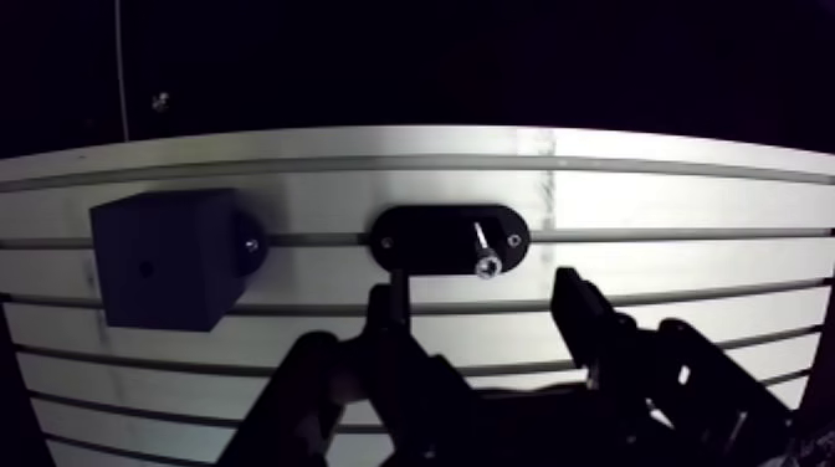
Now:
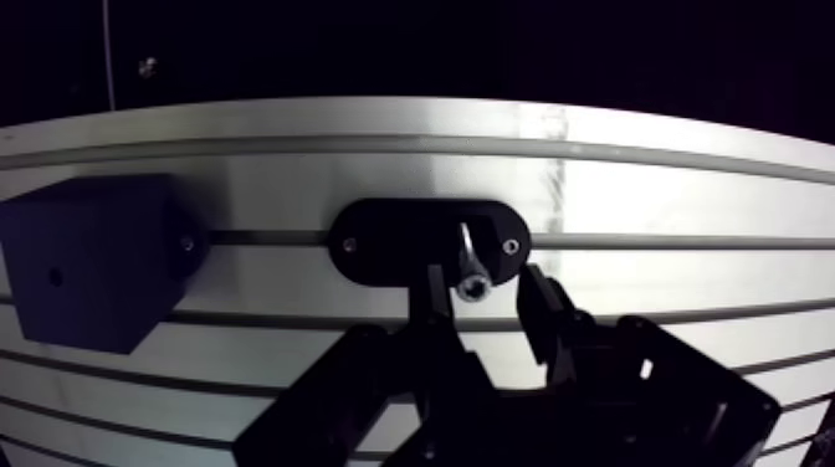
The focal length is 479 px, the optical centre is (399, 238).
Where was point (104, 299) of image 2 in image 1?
[190, 286]
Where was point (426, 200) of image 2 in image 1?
[446, 206]
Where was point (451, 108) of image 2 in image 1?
[462, 134]
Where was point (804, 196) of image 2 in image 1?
[763, 192]
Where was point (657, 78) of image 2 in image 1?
[627, 102]
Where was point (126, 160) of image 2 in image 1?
[194, 178]
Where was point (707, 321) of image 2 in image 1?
[687, 301]
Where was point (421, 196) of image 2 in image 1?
[442, 203]
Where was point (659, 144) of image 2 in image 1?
[630, 155]
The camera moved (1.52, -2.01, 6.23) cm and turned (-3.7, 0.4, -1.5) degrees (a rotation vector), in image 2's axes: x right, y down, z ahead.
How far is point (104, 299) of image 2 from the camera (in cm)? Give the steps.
Same point in image 1: (190, 286)
Lens distortion: too large to triangulate
Depth ≈ 18.5 cm
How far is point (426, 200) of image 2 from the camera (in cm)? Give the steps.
Same point in image 1: (446, 206)
Lens distortion: small
Without the rotation = (446, 206) rotated by (3.7, -0.4, 1.5) degrees = (444, 176)
Parallax in y = 176 - 200 = -24 px
Pixels from centre = 176 - 238 = -62 px
Depth = (focal length · move down - pixels from centre · move ahead) / parallax = (479 · (-2.01) - (-62) · 6.23) / (-24) = (-962.79 - (-386.26)) / (-24) = -576.53 / (-24) = 24.0 cm
